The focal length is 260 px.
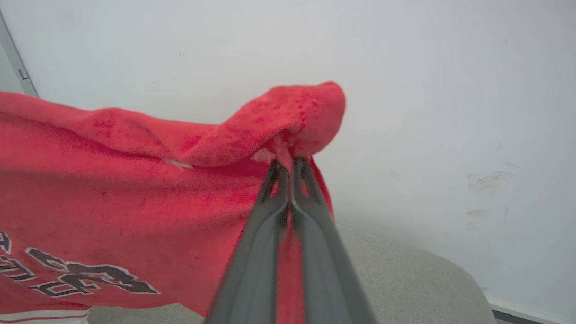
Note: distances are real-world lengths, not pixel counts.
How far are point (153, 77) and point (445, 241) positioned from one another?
864mm

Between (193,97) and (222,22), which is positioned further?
(193,97)

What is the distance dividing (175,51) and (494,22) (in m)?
0.638

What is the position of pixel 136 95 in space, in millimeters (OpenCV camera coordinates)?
(-428, -190, 718)

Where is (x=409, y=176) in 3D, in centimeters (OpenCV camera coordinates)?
(27.8, 3.1, 59.6)

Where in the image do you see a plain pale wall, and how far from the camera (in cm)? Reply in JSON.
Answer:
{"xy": [424, 67], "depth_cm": 46.4}

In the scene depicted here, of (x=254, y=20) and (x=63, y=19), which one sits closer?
(x=254, y=20)

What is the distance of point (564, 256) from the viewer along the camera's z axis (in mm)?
586

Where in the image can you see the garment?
(107, 172)

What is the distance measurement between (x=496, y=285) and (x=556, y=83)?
549mm

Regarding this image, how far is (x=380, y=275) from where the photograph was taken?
464mm

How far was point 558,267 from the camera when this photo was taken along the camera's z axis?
0.605m

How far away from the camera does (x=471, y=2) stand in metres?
0.391

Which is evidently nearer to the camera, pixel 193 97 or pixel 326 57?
pixel 326 57

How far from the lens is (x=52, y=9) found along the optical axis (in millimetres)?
646

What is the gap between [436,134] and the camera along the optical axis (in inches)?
20.64

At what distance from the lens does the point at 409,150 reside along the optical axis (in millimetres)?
560

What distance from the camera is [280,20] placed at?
1.623ft

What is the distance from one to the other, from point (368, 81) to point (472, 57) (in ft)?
0.584
